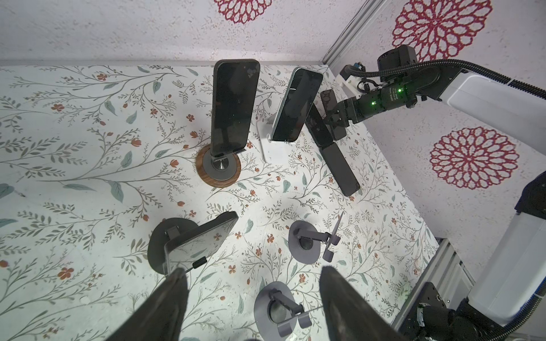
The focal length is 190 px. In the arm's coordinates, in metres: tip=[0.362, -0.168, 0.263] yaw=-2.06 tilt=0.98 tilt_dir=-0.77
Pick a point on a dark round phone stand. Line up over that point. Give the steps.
Dark round phone stand: at (219, 173)
Where the gripper would land: (194, 274)
Error right in the picture ≈ 0.024 m
Error up in the picture ≈ 0.168 m
Picture right, in the arm's axes = (cos(yaw), sin(yaw)) = (cos(-2.06), sin(-2.06)) = (-0.470, -0.883)
Picture up, in the arm's axes = (-sin(yaw), cos(yaw)) = (0.883, -0.470)
Move = error right · picture right + error up · picture up = 0.024 · (-0.470, -0.883) + 0.168 · (0.883, -0.470) = (0.137, -0.100) m
Target = tip + move = (0.362, -0.168) + (0.137, -0.100) = (0.499, -0.268) m
Length of the move = √(0.137² + (-0.100)²) = 0.170 m
Lined up already (within 0.02 m)? 0.170 ≥ 0.02, so no
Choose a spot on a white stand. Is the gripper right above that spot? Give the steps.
White stand: at (275, 149)
Where the gripper would land: (194, 274)
Error right in the picture ≈ 0.159 m
Error up in the picture ≈ 0.254 m
Picture right, in the arm's axes = (cos(yaw), sin(yaw)) = (cos(-2.06), sin(-2.06)) = (-0.470, -0.883)
Picture up, in the arm's axes = (-sin(yaw), cos(yaw)) = (0.883, -0.470)
Move = error right · picture right + error up · picture up = 0.159 · (-0.470, -0.883) + 0.254 · (0.883, -0.470) = (0.150, -0.260) m
Target = tip + move = (0.362, -0.168) + (0.150, -0.260) = (0.512, -0.428) m
Length of the move = √(0.150² + (-0.260)²) = 0.300 m
Lined up (within 0.02 m)? 0.300 ≥ 0.02, so no
